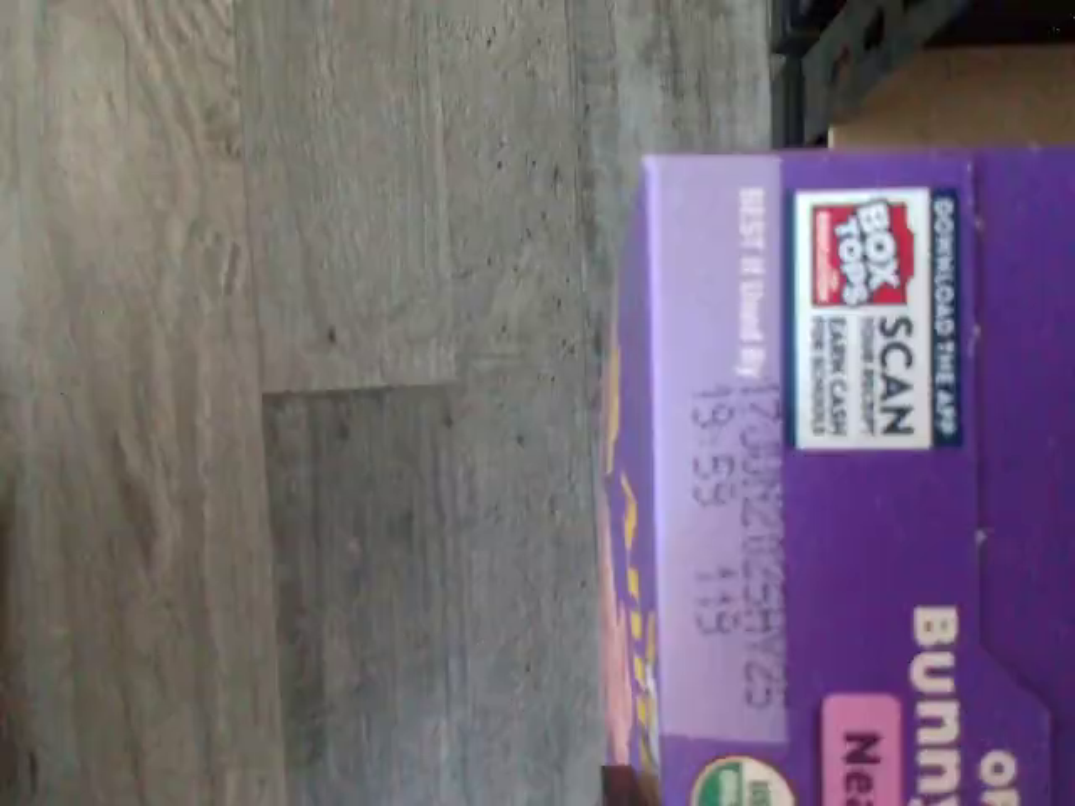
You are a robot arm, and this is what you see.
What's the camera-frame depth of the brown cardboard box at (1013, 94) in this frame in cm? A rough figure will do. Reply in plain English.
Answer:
It's roughly 36 cm from the lens.
